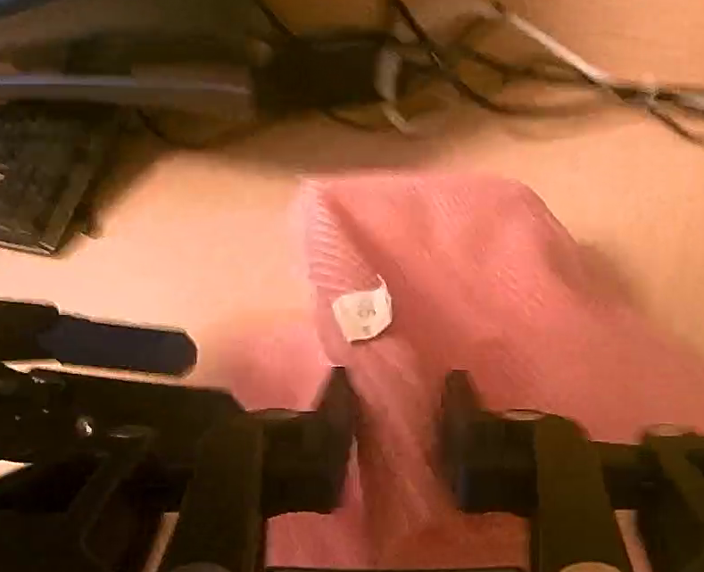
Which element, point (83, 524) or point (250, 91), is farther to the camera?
point (250, 91)

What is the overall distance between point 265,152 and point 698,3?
322mm

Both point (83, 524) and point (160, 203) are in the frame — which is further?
point (160, 203)

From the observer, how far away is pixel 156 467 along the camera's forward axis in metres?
0.081

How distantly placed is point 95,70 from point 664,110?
0.379 metres

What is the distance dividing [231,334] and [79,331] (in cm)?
10.0

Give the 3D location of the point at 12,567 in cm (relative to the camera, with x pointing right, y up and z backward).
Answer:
(-3.5, -2.9, -5.7)

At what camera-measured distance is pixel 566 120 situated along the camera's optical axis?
1.406ft

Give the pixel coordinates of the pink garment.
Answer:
(478, 284)

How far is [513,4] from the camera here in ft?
1.410

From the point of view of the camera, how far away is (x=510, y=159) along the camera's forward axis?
41.1cm

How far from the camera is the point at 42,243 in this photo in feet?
1.439

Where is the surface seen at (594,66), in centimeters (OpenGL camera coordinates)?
(16.9, 15.2, -42.7)

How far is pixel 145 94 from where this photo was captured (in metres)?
0.371

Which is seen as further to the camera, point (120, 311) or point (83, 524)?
point (120, 311)

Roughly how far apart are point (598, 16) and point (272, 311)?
289mm

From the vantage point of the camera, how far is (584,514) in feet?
0.219

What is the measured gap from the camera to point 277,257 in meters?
0.386
